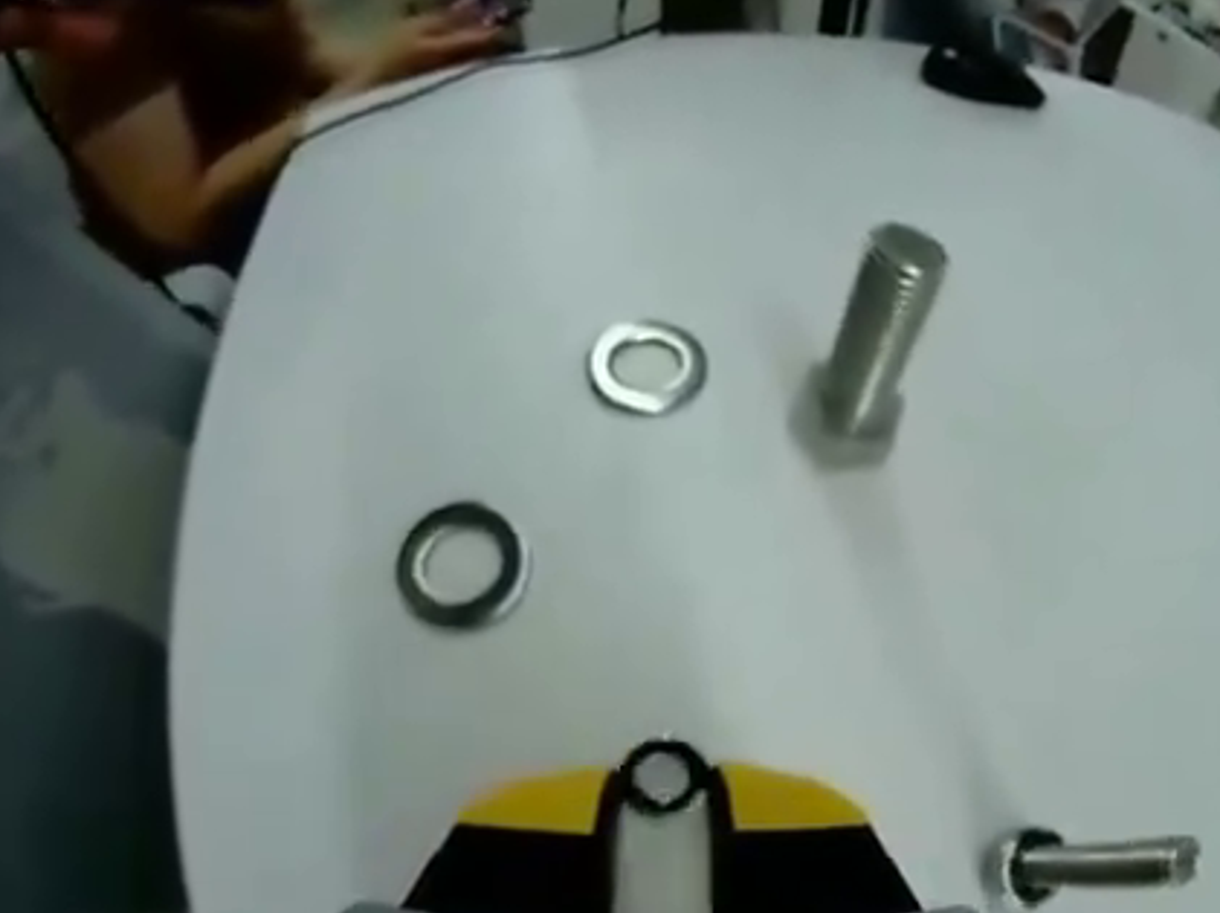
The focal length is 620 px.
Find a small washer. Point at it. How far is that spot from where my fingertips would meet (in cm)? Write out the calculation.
Where the fingertips would meet: pixel (659, 780), depth ≈ 12.5 cm
Small washer: pixel (630, 334), depth ≈ 19.4 cm
Ahead = object depth − fingertip depth = 19.4 − 12.5 = 6.9 cm
Right of the fingertips ≈ -0.8 cm
Down from the fingertips ≈ -11.5 cm
Distance = √(ahead² + right² + down²) = √(6.9² + (-0.8)² + (-11.5)²) = 13.4 cm
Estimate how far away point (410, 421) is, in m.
0.180
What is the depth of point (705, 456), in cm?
17.0
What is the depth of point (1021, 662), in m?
0.136
